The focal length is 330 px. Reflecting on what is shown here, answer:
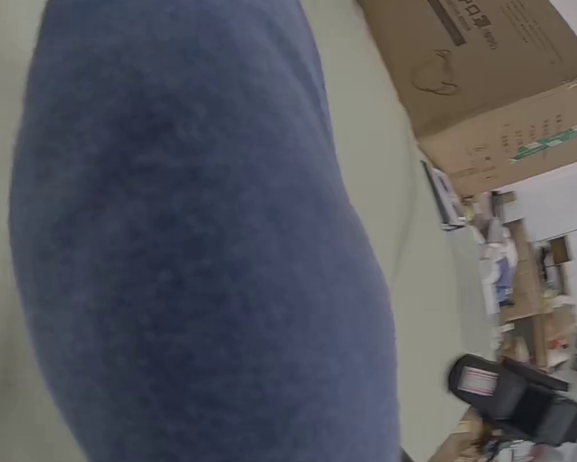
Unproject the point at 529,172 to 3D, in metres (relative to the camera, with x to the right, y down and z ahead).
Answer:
(0.801, -0.198, 0.891)

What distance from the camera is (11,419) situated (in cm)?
8.5

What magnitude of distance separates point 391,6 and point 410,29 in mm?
127

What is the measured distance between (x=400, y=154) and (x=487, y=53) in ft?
1.280

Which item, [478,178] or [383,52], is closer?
[383,52]

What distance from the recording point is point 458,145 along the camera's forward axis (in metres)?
0.739

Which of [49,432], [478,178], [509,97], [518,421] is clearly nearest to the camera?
[49,432]

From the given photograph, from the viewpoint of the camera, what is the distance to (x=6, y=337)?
3.75 inches

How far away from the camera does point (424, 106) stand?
0.719 metres

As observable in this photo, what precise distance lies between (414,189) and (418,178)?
7.1 cm

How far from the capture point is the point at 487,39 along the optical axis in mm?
614

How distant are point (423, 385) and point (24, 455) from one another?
0.445m

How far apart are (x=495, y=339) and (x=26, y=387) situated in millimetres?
829

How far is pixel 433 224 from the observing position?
62.1 centimetres

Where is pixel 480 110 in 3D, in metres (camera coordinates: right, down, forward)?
(0.434, -0.268, 0.624)

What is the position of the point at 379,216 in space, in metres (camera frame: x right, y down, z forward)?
(0.114, -0.019, 0.403)

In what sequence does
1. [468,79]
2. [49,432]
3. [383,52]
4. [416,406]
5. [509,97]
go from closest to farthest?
1. [49,432]
2. [416,406]
3. [509,97]
4. [468,79]
5. [383,52]

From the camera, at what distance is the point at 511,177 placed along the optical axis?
93.0 cm

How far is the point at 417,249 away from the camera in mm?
493

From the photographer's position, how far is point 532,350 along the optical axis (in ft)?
4.680

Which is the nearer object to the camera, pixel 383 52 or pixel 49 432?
pixel 49 432

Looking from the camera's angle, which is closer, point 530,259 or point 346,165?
point 346,165

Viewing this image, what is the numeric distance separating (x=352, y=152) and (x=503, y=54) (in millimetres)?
563
